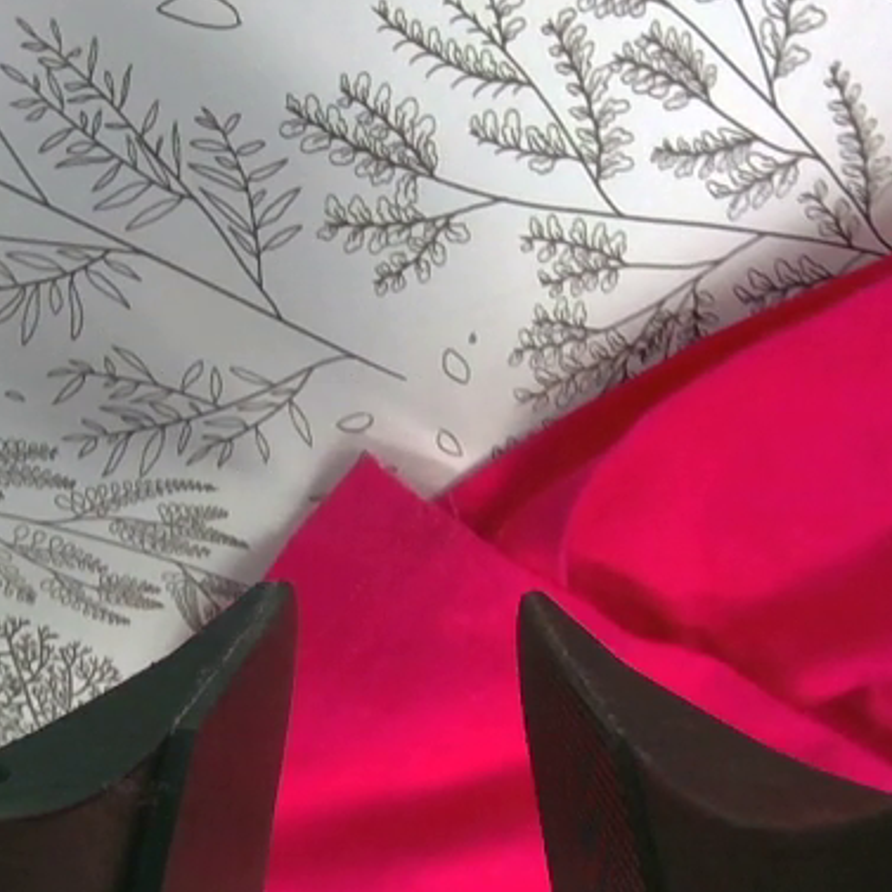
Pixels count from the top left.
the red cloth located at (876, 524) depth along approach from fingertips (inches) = 1.4
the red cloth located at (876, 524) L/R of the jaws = right
